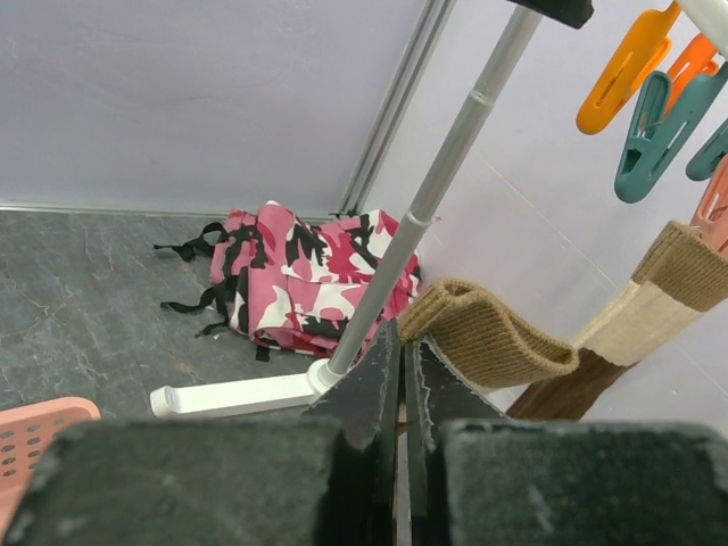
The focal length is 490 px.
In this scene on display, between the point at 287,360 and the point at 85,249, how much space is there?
27.6 cm

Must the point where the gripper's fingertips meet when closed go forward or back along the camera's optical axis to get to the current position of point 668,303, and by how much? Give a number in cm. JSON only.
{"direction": "forward", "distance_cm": 4.6}

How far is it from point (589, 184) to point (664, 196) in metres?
0.091

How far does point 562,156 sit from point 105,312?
0.564m

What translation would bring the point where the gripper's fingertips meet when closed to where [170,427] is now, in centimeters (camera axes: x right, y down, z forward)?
(-2.6, -0.7, -11.4)

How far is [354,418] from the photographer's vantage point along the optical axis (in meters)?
0.077

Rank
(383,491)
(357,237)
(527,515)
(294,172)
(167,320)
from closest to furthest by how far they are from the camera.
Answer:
(527,515) < (383,491) < (167,320) < (357,237) < (294,172)

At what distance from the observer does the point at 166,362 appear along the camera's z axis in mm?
539

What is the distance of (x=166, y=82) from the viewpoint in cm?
68.0

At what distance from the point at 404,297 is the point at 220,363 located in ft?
0.913

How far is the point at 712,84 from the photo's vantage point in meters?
0.193

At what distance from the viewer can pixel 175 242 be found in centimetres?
68.5

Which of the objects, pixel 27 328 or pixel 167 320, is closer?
pixel 27 328

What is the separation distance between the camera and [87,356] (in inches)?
20.18

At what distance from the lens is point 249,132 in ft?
2.566

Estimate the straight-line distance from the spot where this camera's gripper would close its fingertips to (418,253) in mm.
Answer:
682

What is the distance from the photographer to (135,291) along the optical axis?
597 millimetres

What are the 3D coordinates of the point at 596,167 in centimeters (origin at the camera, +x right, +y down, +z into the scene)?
(27.8, -12.6, 56.3)

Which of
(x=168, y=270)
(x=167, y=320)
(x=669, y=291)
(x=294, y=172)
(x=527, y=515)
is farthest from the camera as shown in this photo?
(x=294, y=172)

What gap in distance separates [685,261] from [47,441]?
17.23 inches

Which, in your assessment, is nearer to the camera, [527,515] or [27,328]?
[527,515]

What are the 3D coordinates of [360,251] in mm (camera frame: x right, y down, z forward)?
(-4, -33, 771)

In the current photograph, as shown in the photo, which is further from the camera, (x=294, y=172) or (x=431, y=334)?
(x=294, y=172)

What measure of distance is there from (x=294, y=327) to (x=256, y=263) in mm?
114

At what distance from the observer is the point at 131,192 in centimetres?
76.6

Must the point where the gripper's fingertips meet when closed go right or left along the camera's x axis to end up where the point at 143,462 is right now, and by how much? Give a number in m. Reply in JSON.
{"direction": "left", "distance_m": 0.027}

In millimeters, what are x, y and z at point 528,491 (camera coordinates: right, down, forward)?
(10, 14, 30)
